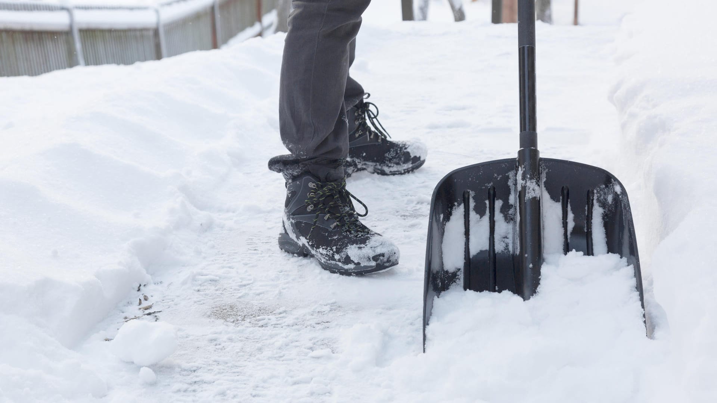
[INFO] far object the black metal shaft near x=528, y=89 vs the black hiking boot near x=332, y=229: The black hiking boot.
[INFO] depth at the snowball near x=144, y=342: 169 centimetres.
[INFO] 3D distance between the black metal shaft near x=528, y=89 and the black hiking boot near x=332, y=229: 59 centimetres.
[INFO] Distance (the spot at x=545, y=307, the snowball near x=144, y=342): 75 centimetres.
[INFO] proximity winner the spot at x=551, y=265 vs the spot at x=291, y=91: The spot at x=551, y=265.
